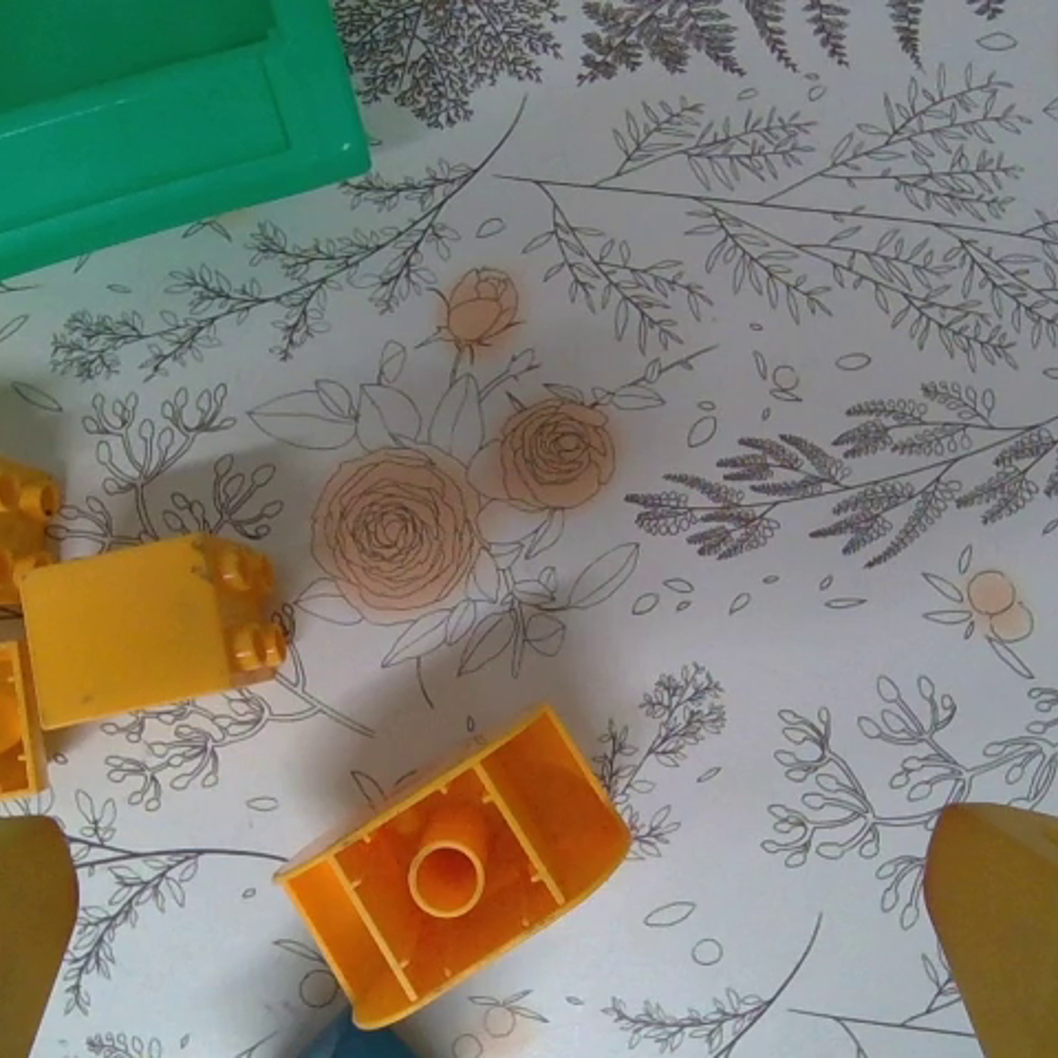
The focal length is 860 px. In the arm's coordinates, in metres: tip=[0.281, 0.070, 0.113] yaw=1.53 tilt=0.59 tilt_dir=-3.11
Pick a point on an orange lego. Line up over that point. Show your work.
Orange lego: pixel (488, 832)
Going straight down, the gripper lands at: (516, 771)
Error right in the picture: about -0.006 m
Error up in the picture: about -0.011 m
Picture right, in the arm's axes = (cos(yaw), sin(yaw)) = (cos(1.53), sin(1.53)) = (0.041, 0.999)
Picture up, in the arm's axes = (-sin(yaw), cos(yaw)) = (-0.999, 0.041)
Move = error right * picture right + error up * picture up = -0.006 * (0.041, 0.999) + (-0.011) * (-0.999, 0.041) = (0.011, -0.006) m
Target = tip + move = (0.281, 0.070) + (0.011, -0.006) = (0.292, 0.064) m
Length of the move = sqrt(0.011^2 + (-0.006)^2) = 0.013 m
Lined up before moving (within 0.02 m)? 0.013 < 0.02, so yes
